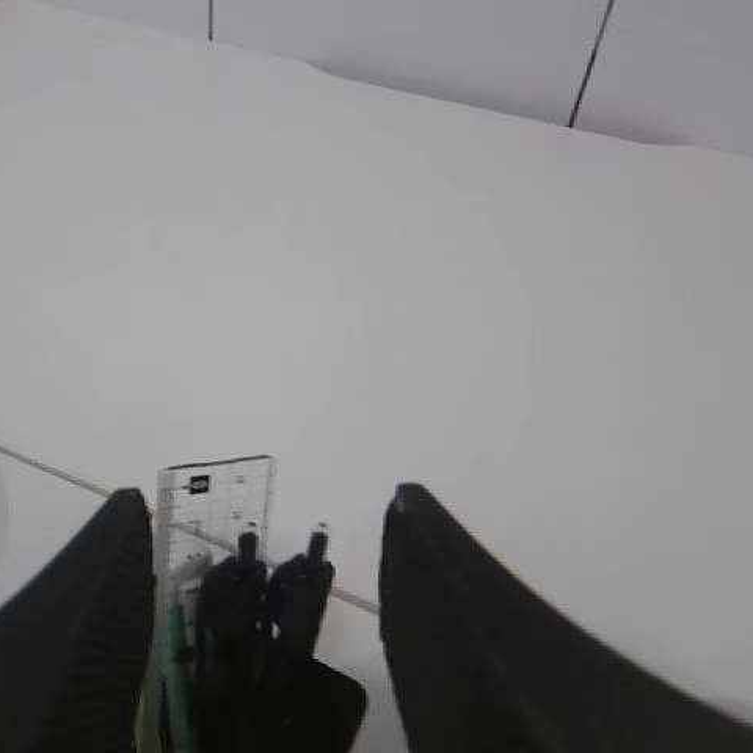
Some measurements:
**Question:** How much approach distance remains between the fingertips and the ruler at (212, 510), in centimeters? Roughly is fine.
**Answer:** 6

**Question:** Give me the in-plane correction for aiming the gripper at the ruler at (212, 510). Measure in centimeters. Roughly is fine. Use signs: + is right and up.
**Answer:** [-1, -4]

